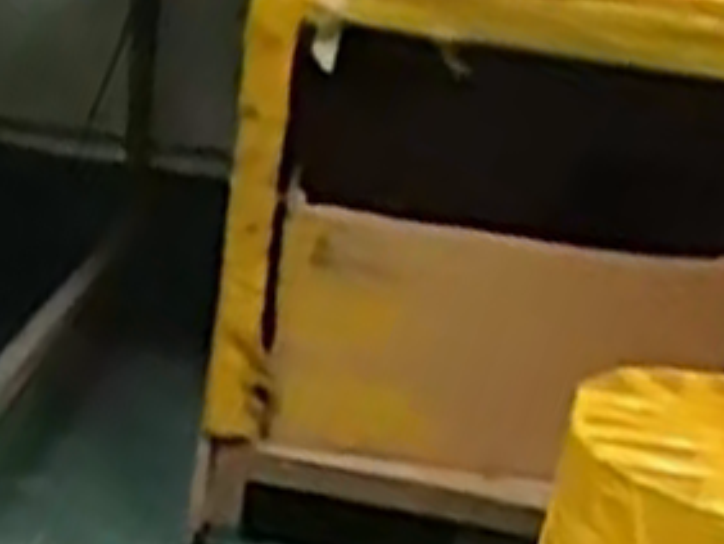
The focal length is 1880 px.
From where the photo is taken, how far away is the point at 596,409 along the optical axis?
132.0 centimetres

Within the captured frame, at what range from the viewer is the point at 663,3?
1.59 m

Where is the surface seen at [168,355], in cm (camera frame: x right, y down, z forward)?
(-20.1, 8.6, 194.5)

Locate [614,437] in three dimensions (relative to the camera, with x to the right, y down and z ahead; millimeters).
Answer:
(172, 113, 1301)

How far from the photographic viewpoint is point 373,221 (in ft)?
5.18

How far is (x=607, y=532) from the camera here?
1238 mm

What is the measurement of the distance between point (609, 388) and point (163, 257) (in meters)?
0.68

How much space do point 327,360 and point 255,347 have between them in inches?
6.34

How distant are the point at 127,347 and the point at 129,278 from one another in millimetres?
82

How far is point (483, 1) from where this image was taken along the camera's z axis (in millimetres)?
1497

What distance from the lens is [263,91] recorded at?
1.46 meters

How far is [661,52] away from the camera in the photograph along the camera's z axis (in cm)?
161.7

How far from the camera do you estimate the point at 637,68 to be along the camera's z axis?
5.342ft

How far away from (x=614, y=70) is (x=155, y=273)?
20.46 inches

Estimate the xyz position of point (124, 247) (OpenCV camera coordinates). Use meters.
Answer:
(-0.235, -0.025, 1.862)

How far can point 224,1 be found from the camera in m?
1.48
